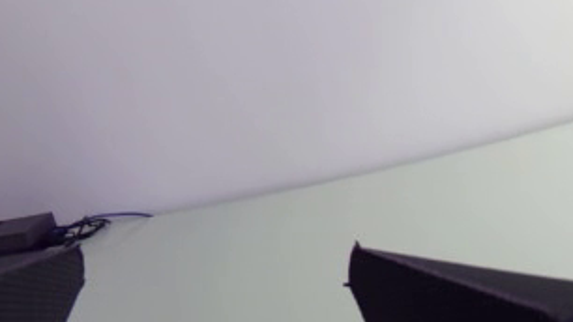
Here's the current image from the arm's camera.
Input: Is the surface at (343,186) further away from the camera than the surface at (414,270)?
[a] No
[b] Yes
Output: b
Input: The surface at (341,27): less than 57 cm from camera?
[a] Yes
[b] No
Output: b
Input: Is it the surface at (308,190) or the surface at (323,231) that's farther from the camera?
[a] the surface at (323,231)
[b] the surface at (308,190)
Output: b
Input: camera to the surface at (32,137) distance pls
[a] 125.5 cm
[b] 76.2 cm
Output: b
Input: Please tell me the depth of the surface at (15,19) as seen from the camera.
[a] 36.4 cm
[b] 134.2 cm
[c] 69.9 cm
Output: c
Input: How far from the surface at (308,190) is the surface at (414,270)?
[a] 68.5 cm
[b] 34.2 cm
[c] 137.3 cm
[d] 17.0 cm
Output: a
